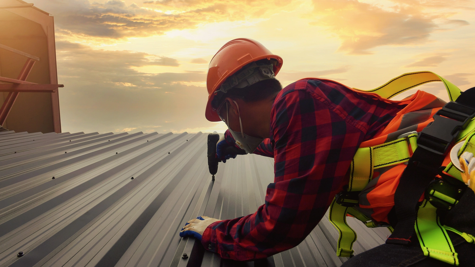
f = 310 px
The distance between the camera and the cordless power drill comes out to 1394 mm.
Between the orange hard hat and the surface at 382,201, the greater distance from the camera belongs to the orange hard hat.
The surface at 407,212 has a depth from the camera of 642 mm.
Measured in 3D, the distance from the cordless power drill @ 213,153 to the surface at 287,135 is 728 mm.
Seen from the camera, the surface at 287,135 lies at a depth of 704 mm.
